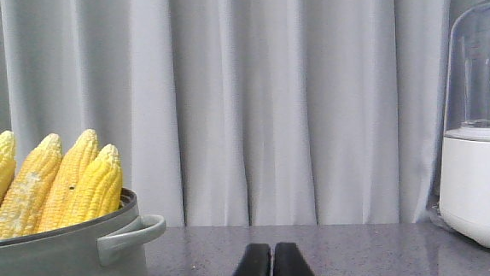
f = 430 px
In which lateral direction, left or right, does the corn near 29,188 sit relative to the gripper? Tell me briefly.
For the corn near 29,188, it's left.
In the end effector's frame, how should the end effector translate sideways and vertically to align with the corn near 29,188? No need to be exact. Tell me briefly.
Go 25 cm left and 11 cm down.
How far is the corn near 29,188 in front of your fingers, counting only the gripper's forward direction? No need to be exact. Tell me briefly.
It's 32 cm.
